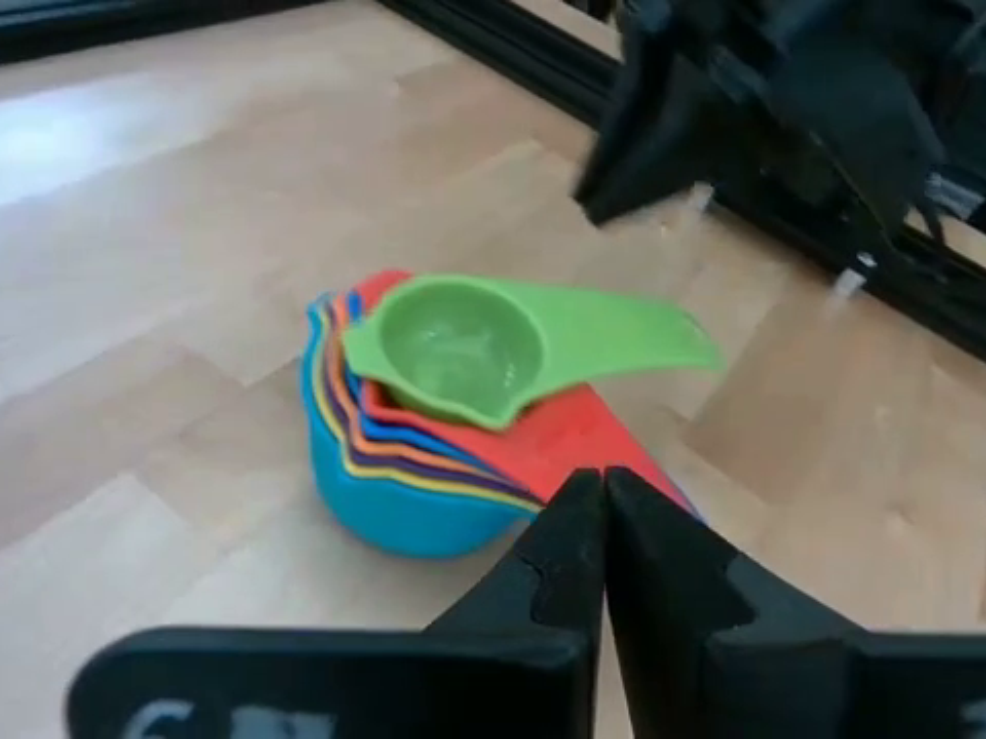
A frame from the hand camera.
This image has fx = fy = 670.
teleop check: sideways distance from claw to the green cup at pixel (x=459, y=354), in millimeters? Maybe 35 millimeters to the left.
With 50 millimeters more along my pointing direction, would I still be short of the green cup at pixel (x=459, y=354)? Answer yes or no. Yes.
